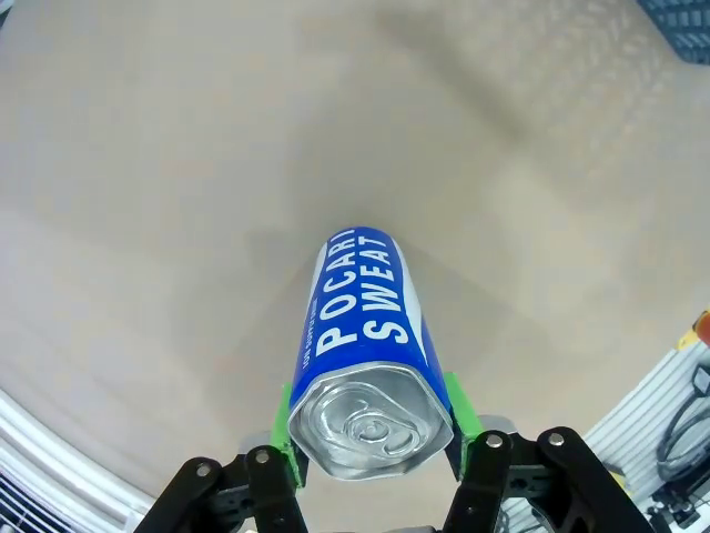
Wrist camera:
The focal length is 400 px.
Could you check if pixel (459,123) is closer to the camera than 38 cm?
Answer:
Yes.
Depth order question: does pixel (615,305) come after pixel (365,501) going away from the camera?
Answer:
No.
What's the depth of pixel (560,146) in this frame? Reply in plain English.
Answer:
Approximately 21.2 cm.
